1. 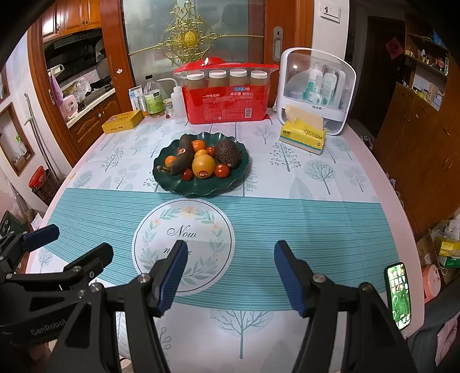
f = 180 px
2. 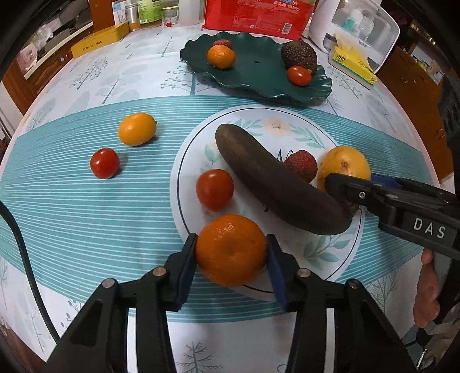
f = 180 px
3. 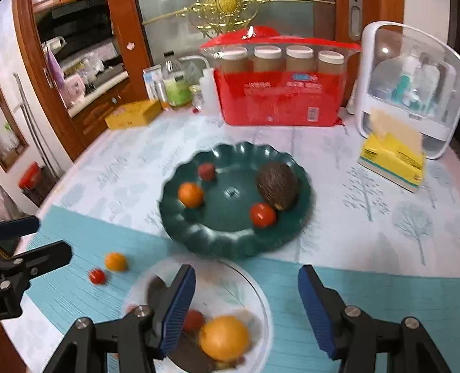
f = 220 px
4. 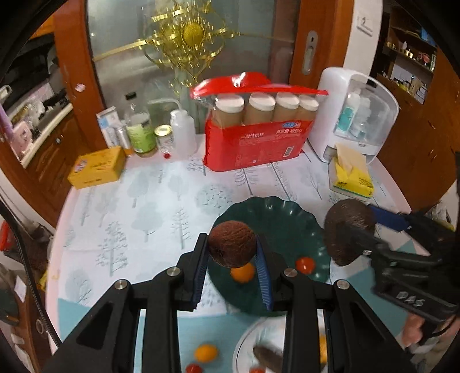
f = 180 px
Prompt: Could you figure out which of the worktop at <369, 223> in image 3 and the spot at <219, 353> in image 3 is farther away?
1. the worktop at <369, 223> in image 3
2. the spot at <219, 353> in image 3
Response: 1

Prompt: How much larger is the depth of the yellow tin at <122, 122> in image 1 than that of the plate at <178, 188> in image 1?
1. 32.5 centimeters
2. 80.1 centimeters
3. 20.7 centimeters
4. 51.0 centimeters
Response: 3

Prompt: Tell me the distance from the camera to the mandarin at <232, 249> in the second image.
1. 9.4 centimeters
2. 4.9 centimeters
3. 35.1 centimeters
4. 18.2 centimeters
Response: 1

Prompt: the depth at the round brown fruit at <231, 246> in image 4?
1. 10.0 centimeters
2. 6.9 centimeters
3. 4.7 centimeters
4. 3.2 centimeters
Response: 1

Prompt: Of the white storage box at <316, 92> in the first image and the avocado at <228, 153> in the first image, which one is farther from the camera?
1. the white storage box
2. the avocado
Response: 1

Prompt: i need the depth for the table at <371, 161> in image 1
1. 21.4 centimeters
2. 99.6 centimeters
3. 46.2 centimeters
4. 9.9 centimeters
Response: 3

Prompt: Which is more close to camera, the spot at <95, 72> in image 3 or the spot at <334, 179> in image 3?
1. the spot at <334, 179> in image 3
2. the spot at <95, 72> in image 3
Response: 1

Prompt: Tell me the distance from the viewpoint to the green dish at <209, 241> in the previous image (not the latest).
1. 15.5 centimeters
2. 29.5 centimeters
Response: 2

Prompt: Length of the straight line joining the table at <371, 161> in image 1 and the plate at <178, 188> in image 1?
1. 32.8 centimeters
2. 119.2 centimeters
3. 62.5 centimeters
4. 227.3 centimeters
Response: 3

